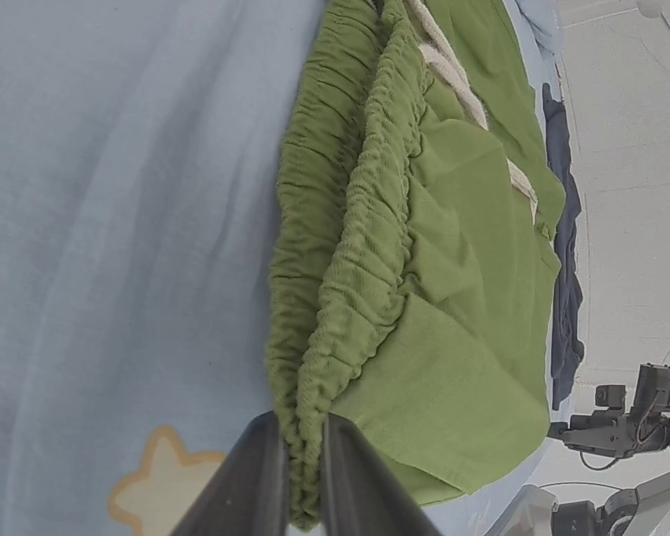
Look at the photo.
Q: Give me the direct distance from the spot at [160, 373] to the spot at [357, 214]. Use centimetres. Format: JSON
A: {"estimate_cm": 6.6}
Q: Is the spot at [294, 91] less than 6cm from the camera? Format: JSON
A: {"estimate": false}
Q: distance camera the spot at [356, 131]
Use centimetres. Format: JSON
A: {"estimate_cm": 11.4}
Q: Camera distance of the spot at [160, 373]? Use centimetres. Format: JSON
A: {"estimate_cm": 7.9}
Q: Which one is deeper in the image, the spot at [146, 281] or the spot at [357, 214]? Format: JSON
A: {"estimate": "spot at [357, 214]"}
